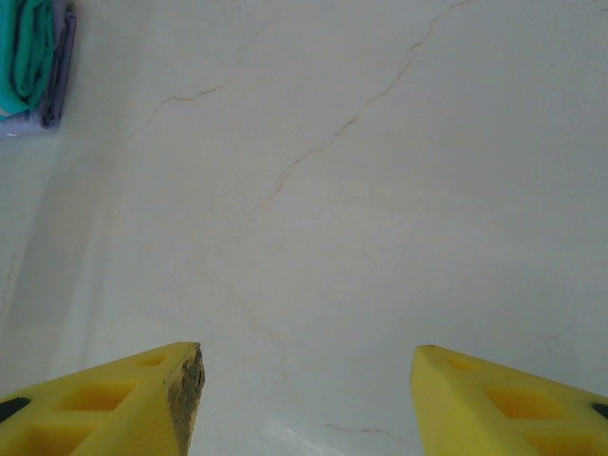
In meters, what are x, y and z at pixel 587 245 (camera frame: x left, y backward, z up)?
(-0.127, -0.165, -0.008)

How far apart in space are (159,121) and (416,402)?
31.8 cm

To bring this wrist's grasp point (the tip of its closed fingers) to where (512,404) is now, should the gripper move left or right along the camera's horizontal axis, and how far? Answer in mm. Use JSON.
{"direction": "right", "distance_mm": 39}

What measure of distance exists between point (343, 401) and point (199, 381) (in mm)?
140

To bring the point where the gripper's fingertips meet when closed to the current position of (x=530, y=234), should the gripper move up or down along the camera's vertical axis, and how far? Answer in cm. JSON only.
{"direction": "up", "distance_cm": 3.1}

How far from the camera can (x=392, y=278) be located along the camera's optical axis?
20.6cm

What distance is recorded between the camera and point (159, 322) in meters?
0.294

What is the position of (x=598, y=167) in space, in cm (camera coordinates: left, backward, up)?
(-13.4, -16.7, 2.7)

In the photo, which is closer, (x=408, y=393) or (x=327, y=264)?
(x=408, y=393)

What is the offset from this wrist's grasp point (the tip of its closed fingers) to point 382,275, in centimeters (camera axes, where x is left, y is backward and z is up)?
(-4.4, -11.5, 0.7)

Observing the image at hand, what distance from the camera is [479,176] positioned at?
0.629 ft

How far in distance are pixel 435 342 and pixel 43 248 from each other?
16.22 inches

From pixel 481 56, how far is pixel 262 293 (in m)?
0.189

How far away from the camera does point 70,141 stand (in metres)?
0.404

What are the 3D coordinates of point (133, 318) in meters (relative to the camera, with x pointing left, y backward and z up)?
(0.141, -0.311, -0.076)

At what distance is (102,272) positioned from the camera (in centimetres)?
34.2

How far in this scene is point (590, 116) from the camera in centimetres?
17.1

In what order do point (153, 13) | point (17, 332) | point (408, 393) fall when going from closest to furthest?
1. point (408, 393)
2. point (153, 13)
3. point (17, 332)

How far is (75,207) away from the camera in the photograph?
38.1 cm

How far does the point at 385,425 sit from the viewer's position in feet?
0.645

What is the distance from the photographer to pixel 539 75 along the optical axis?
0.184 meters

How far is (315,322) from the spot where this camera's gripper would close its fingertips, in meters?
0.134

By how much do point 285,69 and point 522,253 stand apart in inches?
7.62

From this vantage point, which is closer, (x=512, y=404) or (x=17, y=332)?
(x=512, y=404)

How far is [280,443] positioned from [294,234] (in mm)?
128

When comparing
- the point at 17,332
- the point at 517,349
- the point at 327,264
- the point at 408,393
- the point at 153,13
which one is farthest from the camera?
the point at 17,332

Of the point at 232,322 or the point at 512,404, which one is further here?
the point at 232,322
